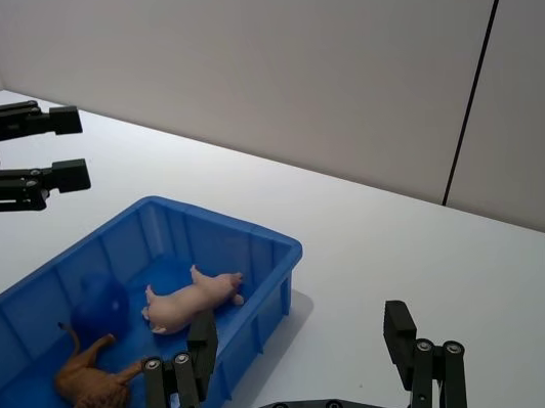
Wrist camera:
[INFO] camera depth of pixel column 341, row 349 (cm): 34
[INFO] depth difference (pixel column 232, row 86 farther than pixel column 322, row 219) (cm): 12
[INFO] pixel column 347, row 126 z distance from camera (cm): 55
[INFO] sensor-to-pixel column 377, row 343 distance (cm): 35
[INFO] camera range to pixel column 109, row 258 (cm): 38
